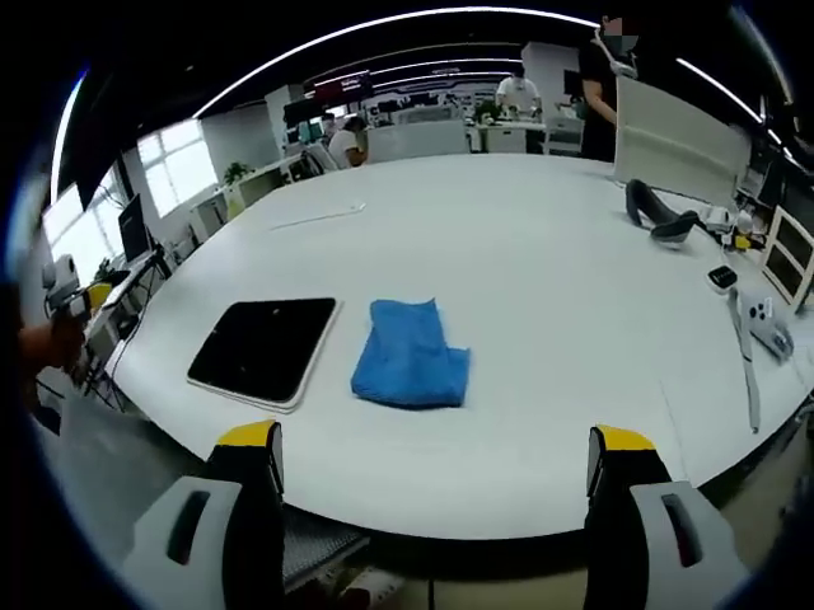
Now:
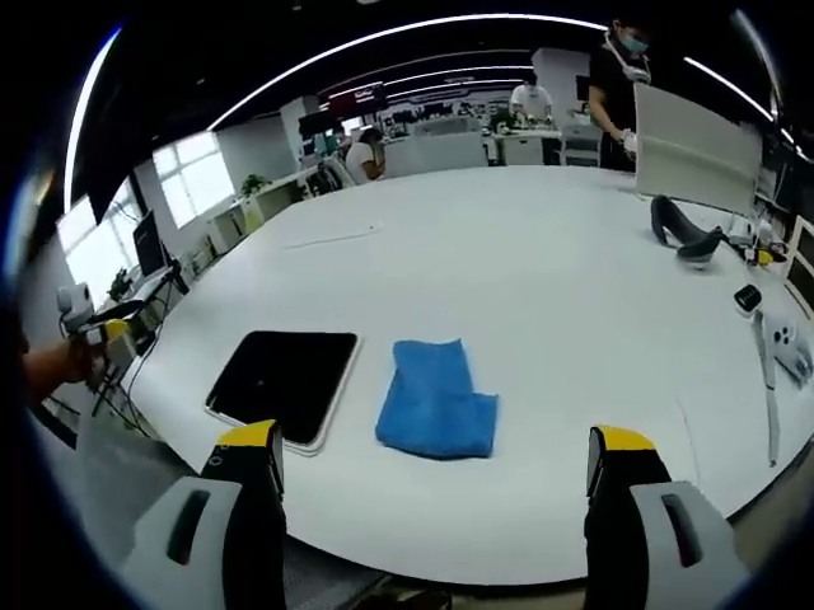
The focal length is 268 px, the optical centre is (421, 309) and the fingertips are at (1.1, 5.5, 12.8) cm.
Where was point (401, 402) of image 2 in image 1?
[376, 356]
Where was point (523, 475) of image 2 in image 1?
[498, 427]
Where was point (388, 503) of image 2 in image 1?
[362, 456]
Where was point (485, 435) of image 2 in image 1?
[457, 384]
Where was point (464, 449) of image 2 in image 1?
[437, 397]
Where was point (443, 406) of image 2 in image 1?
[417, 359]
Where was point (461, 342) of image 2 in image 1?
[434, 302]
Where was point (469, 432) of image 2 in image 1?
[442, 382]
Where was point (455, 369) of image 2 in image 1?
[430, 325]
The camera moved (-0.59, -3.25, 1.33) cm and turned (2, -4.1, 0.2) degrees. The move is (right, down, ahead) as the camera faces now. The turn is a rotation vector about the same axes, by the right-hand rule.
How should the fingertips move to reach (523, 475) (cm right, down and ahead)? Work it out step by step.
Same point in image 1: (498, 427)
Lens distortion: too large to triangulate
Depth ~ 17.5 cm
Right of the camera ~ 8.2 cm
Down from the camera ~ 13.5 cm
From the fingertips = (right, down, depth) - fingertips = (8.2, 13.5, 17.5) - (1.1, 5.5, 12.8) = (7.1, 8.0, 4.7) cm
Would closing now pinch that exact spot? no
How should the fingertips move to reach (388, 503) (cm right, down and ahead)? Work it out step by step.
Same point in image 1: (362, 456)
Lens distortion: too large to triangulate
Depth ~ 17.7 cm
Right of the camera ~ -2.7 cm
Down from the camera ~ 16.0 cm
From the fingertips = (right, down, depth) - fingertips = (-2.7, 16.0, 17.7) - (1.1, 5.5, 12.8) = (-3.8, 10.5, 4.9) cm
Would closing now pinch that exact spot? no
